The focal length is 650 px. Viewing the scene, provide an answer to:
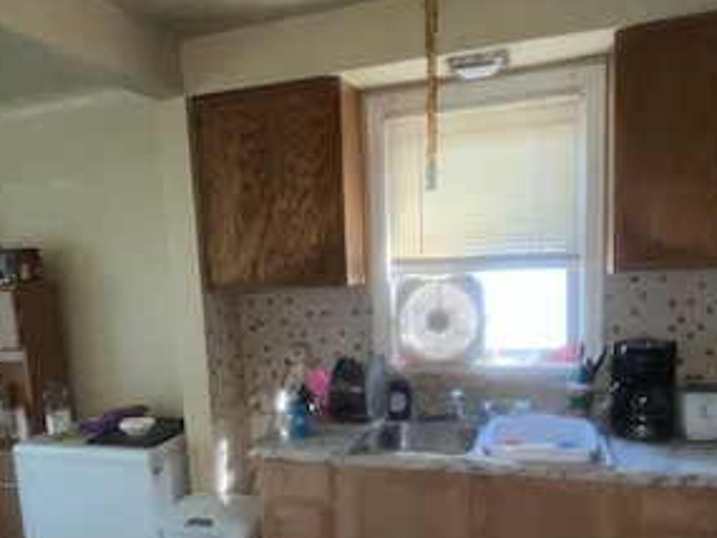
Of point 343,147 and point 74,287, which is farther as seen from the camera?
point 74,287

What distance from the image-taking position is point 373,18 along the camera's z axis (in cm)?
230

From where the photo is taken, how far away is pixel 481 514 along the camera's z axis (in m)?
1.96

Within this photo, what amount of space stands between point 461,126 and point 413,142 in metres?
0.18

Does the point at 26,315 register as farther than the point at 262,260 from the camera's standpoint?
Yes

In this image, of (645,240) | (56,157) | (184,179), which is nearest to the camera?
(645,240)

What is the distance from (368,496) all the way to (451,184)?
47.8 inches

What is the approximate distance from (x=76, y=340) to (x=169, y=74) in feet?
4.77

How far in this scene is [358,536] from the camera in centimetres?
208

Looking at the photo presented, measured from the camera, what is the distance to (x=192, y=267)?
97.8 inches

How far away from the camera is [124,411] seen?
9.13 ft

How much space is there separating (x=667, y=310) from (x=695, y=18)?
91cm

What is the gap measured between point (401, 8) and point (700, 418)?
64.1 inches

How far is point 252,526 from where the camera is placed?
224 cm

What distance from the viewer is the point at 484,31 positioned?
7.22 feet

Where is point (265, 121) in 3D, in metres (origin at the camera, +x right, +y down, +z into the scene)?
(-0.35, -0.51, 2.40)

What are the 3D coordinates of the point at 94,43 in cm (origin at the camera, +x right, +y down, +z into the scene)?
(-83, -68, 205)

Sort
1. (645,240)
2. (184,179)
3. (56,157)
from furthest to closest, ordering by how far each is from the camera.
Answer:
1. (56,157)
2. (184,179)
3. (645,240)

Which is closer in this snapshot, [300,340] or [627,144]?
[627,144]

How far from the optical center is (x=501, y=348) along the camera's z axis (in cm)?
253

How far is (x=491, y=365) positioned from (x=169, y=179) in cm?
142

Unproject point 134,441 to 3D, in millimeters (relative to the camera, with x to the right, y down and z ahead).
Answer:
(-936, 723, 2529)

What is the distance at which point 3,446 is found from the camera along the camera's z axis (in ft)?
9.18
